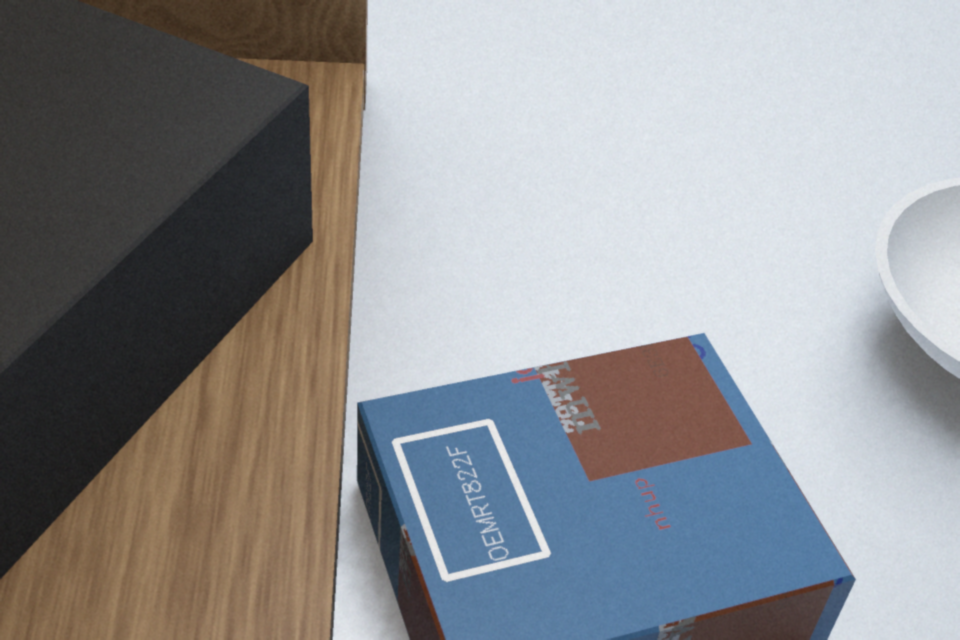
Operator: depth of the surface at x=775, y=580
[cm]
Robot: 26.1
Operator: Give an estimate of the distance between the surface at x=775, y=580 and the surface at x=103, y=586. [cm]
Robot: 13.2
Operator: What's the range from the camera to the surface at x=427, y=301, in cm?
Robot: 35.0
Operator: Distance, the surface at x=134, y=96 to the surface at x=427, y=301, in cm?
Robot: 9.5
Operator: Which sits in front relative to the camera, the surface at x=831, y=532 or the surface at x=103, y=586?
Robot: surface at x=103, y=586
Operator: Checking: how far is the surface at x=831, y=532 from the surface at x=70, y=559, in cm?
Robot: 16.7
Operator: The surface at x=458, y=607 — depth, in cm?
Robot: 25.1
Operator: distance from camera to the surface at x=70, y=559, in cm?
Robot: 26.7
